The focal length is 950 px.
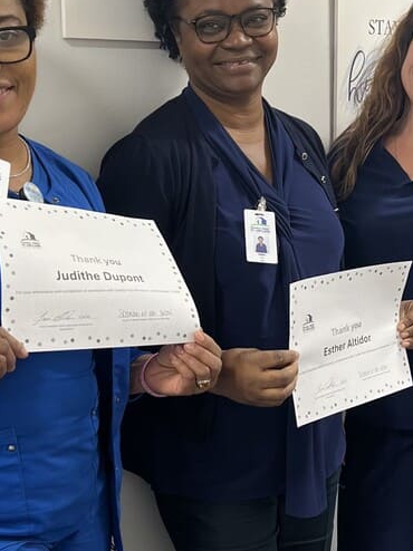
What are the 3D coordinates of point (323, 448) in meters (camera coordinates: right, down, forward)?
(0.20, 0.30, 1.67)

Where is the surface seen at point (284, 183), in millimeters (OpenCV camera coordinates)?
(135, -160, 1660)

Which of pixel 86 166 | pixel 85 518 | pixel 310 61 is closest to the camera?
pixel 85 518

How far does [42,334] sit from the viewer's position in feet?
3.95

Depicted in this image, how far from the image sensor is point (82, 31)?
1644 millimetres

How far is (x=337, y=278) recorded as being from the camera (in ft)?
5.26

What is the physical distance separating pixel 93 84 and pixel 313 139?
1.44ft

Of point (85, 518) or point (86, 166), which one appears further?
point (86, 166)

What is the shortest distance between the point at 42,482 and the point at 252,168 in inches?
25.3

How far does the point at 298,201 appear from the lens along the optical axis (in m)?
1.67

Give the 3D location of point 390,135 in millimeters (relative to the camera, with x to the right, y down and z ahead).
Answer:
(375, -286, 1954)

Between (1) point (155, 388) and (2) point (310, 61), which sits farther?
(2) point (310, 61)

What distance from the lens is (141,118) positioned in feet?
5.80

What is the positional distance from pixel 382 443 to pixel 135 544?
21.4 inches

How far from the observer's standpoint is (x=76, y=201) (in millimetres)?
1393

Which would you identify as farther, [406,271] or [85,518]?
[406,271]

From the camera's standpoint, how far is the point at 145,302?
1328 mm

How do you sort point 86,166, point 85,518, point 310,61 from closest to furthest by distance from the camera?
point 85,518
point 86,166
point 310,61

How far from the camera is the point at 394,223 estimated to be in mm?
1855

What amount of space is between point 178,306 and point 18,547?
40cm

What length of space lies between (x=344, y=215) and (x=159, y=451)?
617 mm

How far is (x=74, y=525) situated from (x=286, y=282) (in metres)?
0.53

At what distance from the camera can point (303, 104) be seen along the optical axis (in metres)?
2.06
